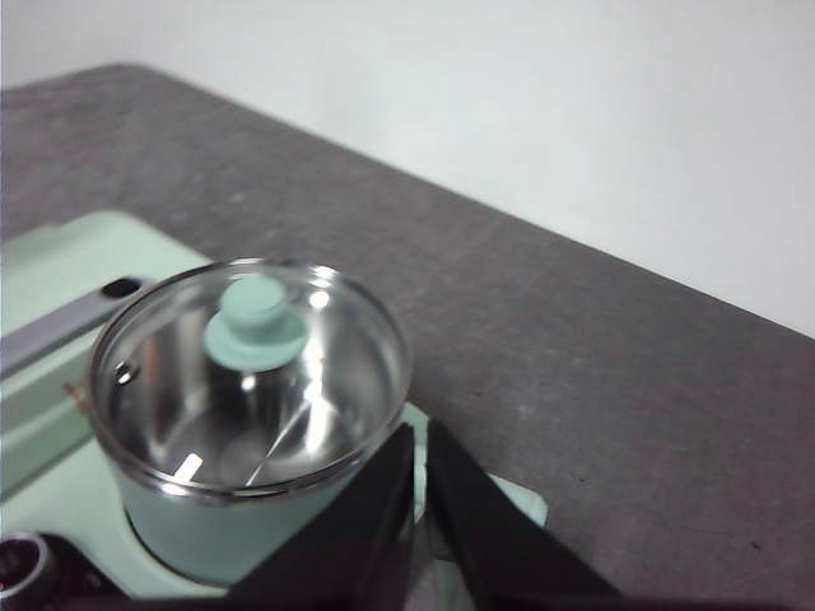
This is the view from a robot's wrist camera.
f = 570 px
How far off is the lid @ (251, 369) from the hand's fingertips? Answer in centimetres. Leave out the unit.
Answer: 17.2
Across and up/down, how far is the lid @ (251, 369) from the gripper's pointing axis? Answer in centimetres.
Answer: 8.0 left; 5.7 down
